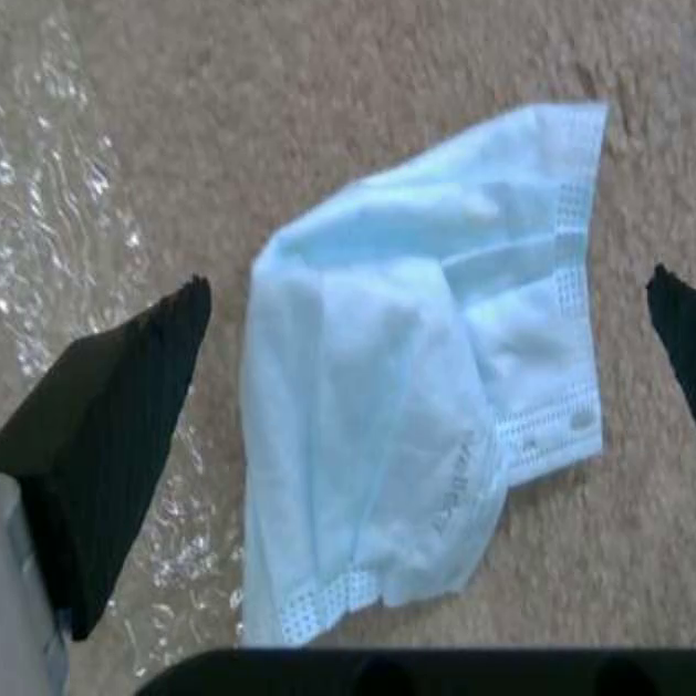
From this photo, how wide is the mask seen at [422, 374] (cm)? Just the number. 10.6
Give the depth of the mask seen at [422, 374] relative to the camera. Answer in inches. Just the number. 5.7
